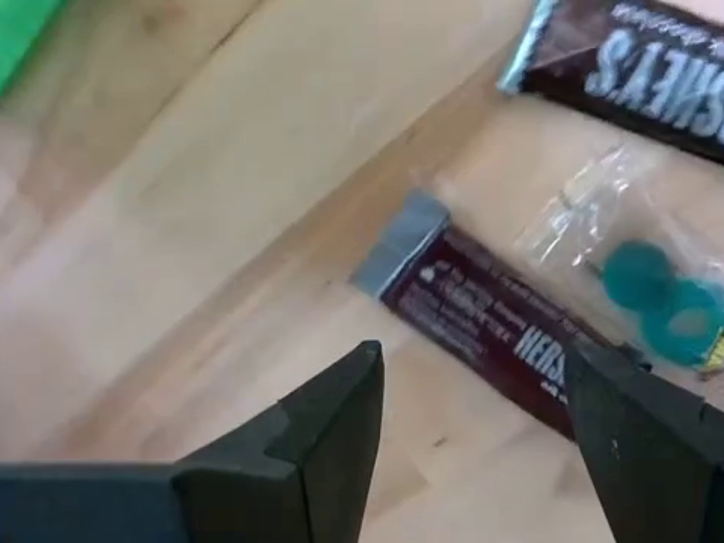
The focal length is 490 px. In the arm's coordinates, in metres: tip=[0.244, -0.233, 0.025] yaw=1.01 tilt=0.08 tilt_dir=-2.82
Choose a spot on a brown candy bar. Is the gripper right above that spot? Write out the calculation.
Brown candy bar: at (696, 82)
Spot straight below the gripper: (474, 322)
Gap right in the image: about 0.048 m
Gap up in the image: about 0.059 m
Image right, in the arm's axes = (cos(yaw), sin(yaw)) = (cos(1.01), sin(1.01)) = (0.532, 0.847)
Image up, in the arm's axes = (-sin(yaw), cos(yaw)) = (-0.847, 0.532)
Move = gap right * image right + gap up * image up = 0.048 * (0.532, 0.847) + 0.059 * (-0.847, 0.532) = (-0.024, 0.072) m
Target = tip + move = (0.244, -0.233) + (-0.024, 0.072) = (0.220, -0.161) m
Distance to move = sqrt((-0.024)^2 + 0.072^2) = 0.076 m
Lined up (within 0.02 m)? 0.076 >= 0.02, so no
